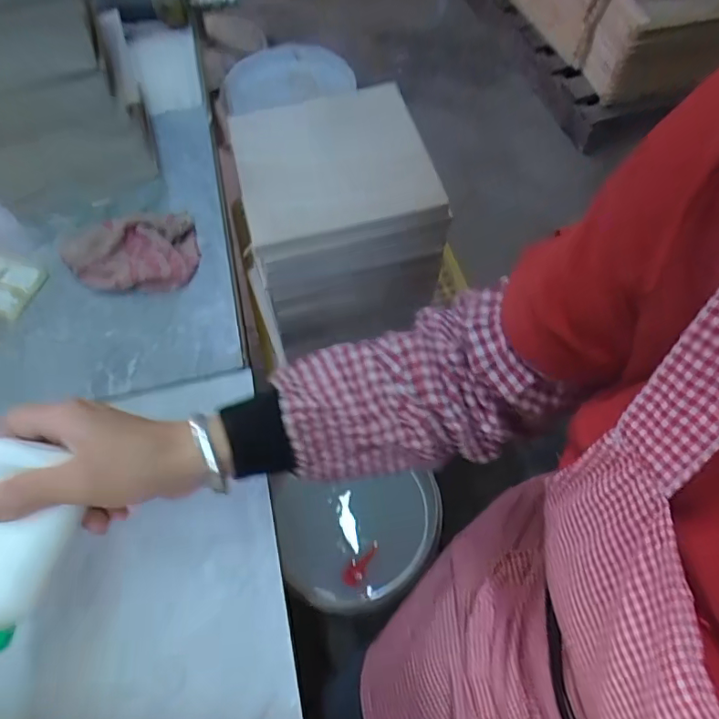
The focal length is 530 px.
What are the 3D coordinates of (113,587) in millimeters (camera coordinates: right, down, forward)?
(-189, 175, 406)

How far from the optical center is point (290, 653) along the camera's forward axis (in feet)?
1.29

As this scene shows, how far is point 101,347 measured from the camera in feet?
1.67

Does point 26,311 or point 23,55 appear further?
point 26,311

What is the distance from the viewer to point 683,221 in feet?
0.66

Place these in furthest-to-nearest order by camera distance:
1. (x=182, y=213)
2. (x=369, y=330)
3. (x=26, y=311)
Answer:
(x=369, y=330) > (x=182, y=213) > (x=26, y=311)

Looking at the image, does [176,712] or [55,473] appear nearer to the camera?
[55,473]

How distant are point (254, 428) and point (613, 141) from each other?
1608 mm

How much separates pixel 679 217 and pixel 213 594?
1.283 ft

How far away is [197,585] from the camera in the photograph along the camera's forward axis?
0.41 metres

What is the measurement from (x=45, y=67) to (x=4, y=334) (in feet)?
0.82

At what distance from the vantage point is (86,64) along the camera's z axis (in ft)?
1.62

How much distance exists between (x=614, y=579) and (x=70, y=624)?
379 millimetres

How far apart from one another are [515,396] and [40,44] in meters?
0.49

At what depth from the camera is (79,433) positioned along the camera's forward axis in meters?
0.31

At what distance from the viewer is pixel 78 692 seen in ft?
1.23

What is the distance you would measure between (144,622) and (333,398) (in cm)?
23.0

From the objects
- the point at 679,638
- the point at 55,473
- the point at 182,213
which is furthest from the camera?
the point at 182,213

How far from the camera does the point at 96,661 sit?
38.6 cm

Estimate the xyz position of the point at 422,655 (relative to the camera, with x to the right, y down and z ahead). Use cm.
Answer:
(6.0, 27.9, 49.9)

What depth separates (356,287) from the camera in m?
0.58

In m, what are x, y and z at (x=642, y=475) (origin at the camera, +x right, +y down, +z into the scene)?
(0.116, 0.047, 0.216)

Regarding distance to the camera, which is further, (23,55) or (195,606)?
(23,55)
